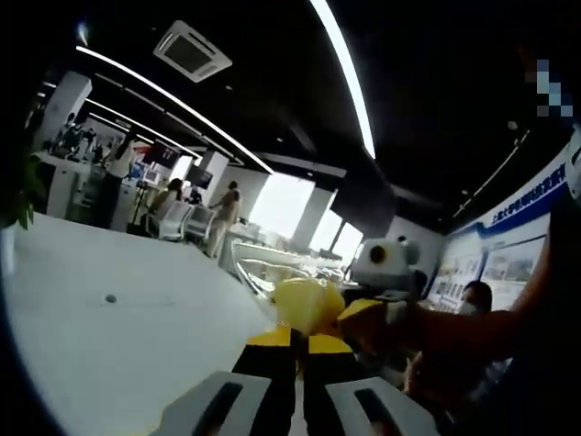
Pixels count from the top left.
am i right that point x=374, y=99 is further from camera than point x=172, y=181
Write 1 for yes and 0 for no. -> 0
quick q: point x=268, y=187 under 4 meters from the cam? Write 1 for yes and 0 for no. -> 0
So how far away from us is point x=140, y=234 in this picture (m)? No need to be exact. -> 2.1 meters
